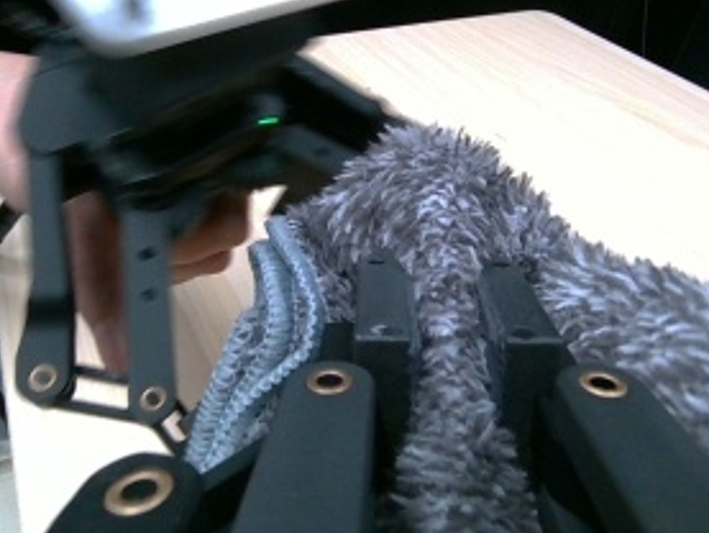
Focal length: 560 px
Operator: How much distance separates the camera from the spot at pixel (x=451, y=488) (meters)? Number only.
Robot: 0.071
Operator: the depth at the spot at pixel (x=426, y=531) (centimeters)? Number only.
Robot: 7.0
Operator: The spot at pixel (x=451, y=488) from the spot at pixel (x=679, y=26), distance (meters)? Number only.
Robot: 1.574
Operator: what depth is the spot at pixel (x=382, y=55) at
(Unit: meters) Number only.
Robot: 0.526
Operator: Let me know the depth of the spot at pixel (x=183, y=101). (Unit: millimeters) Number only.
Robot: 116
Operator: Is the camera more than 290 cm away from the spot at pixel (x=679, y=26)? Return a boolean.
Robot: False
